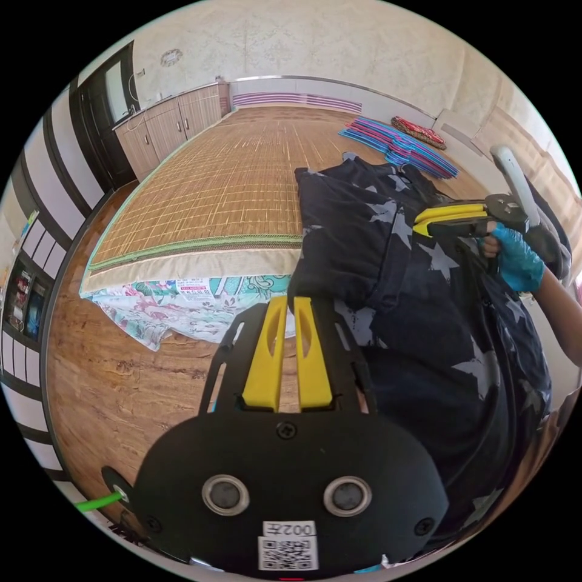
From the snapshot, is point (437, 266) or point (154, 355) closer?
point (437, 266)

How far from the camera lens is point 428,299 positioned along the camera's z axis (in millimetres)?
206

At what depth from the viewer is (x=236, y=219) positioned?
0.256 m

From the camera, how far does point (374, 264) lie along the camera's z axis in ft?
0.693

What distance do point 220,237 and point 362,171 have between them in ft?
1.218

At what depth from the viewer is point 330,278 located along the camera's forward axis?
0.201 meters

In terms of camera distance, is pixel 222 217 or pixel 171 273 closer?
pixel 171 273

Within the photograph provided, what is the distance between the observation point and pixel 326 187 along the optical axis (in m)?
0.273

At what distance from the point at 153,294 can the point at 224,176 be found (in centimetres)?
30.8

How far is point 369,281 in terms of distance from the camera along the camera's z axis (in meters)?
0.203

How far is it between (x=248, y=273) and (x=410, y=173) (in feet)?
1.763

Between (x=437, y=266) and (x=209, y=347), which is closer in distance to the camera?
(x=437, y=266)

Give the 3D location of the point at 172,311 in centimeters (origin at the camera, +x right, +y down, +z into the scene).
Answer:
(-23.1, 2.9, 27.9)

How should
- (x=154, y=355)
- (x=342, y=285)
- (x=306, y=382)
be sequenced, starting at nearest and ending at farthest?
1. (x=306, y=382)
2. (x=342, y=285)
3. (x=154, y=355)

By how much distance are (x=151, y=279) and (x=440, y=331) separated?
1.419 ft

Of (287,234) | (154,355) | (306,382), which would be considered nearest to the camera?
(306,382)

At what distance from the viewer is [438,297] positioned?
0.675 ft

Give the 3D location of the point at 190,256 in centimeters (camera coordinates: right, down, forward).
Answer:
(-15.4, -6.0, 22.5)

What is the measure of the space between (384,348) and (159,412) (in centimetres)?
102.8

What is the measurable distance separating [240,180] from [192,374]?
2.680 feet

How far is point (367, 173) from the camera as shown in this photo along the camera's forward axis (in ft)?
1.108

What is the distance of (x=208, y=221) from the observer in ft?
0.834

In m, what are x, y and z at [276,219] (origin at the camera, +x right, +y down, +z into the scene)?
(-0.026, -0.125, 0.259)
